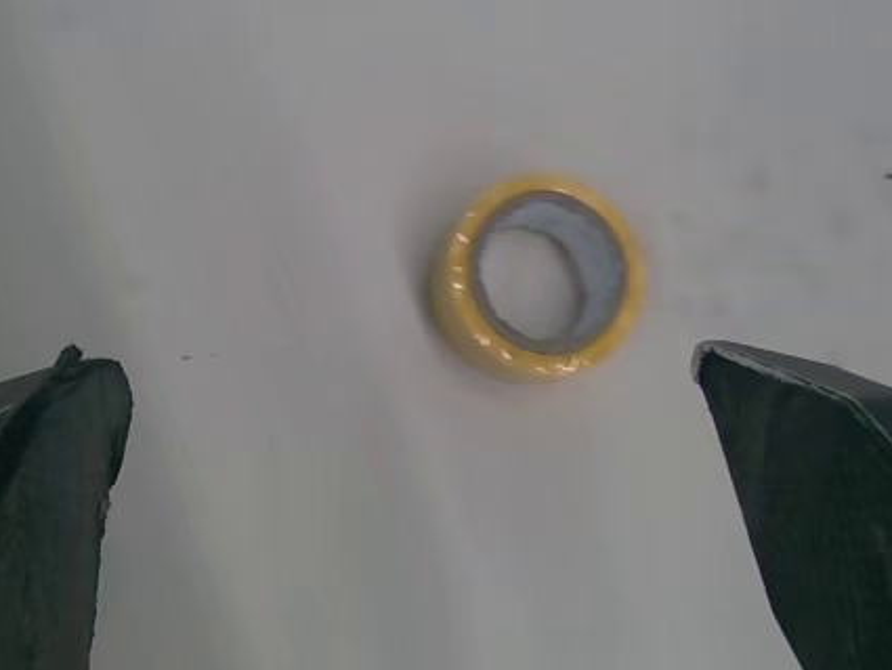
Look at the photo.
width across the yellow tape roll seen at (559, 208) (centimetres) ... 4.8
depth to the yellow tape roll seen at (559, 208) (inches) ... 7.3
